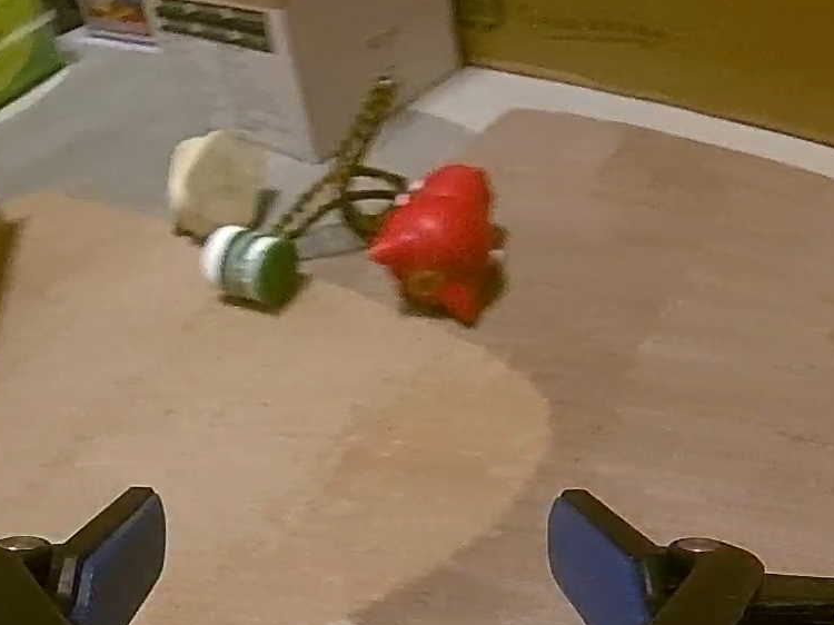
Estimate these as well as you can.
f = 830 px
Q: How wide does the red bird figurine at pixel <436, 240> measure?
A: about 1.9 in
